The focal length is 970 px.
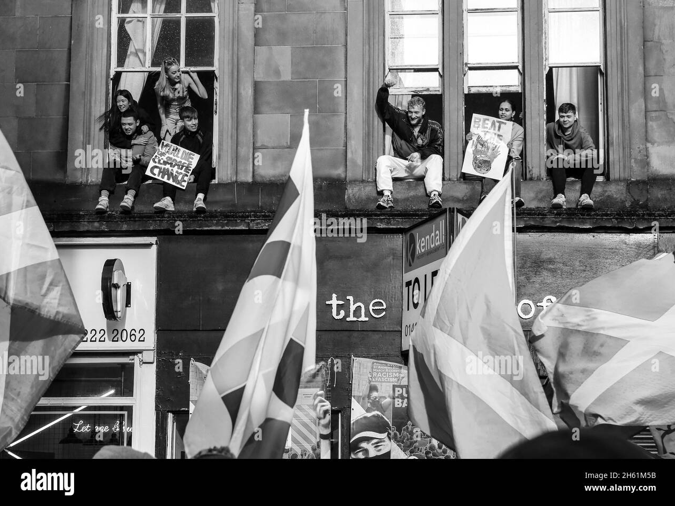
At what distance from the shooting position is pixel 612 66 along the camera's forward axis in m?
11.6

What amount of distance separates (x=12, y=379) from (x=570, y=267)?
21.0 ft

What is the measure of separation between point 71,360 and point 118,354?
0.56 metres

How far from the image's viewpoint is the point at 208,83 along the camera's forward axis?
1206 cm

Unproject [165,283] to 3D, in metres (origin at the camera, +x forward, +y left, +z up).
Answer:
(11.52, 2.05, -0.36)

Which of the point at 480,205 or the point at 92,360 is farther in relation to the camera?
the point at 92,360

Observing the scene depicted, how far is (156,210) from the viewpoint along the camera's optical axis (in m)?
11.6

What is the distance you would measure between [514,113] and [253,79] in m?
3.22

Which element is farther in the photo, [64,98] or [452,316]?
[64,98]

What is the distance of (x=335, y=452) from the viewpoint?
11164mm

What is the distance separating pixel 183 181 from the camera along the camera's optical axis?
11.8 m

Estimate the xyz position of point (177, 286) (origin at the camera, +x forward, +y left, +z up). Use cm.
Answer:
(1151, 191, -39)

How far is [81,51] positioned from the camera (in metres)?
12.1

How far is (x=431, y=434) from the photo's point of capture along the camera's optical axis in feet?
25.8

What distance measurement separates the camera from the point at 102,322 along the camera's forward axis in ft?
37.4

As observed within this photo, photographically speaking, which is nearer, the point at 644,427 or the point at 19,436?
the point at 644,427

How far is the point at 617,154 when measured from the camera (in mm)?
11474

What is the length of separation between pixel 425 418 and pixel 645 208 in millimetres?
4757

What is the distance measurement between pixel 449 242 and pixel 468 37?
3.25 metres

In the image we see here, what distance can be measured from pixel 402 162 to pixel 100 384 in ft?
14.6

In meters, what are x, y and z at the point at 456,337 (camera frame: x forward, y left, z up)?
(7.82, -0.96, -0.68)
